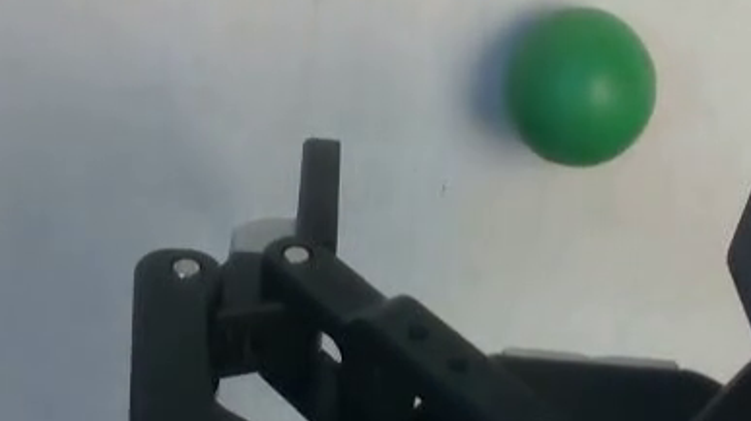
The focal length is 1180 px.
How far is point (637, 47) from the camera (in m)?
0.33
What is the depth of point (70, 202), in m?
0.37
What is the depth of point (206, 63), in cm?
35.0
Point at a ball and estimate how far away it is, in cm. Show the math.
Position in the image: (581, 84)
Edge pixels: (580, 8), (580, 165)
Size in pixels = 165 − 8 = 157 px
Real size ≈ 4.3 cm
Depth = focal length × real size / size in pixels = 1180 × 4.3 / 157 = 32.3 cm
